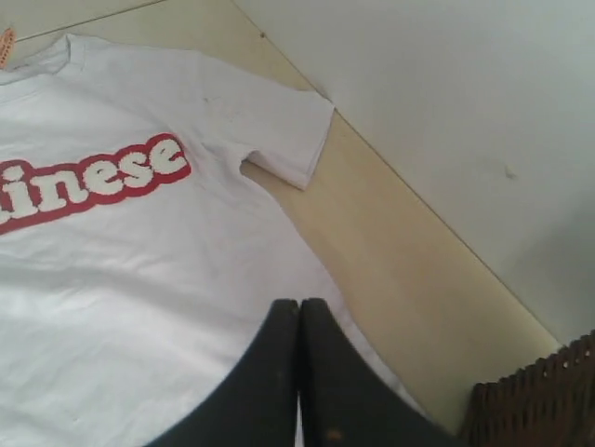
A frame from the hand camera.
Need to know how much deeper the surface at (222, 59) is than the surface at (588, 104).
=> approximately 24.5 centimetres
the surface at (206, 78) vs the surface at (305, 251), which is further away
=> the surface at (206, 78)
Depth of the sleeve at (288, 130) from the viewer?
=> approximately 57.8 centimetres
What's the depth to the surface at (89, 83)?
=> approximately 52.3 centimetres
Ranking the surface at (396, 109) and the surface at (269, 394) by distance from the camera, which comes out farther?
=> the surface at (396, 109)
